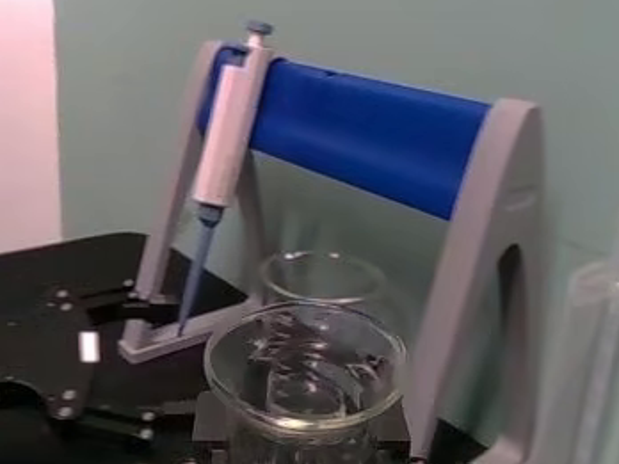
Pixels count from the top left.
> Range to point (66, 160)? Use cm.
106cm.
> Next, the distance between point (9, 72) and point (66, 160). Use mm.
158mm.
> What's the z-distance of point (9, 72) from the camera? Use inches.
39in.
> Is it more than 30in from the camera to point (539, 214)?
No.
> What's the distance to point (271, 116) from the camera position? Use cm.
51cm.
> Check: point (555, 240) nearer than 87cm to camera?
Yes.
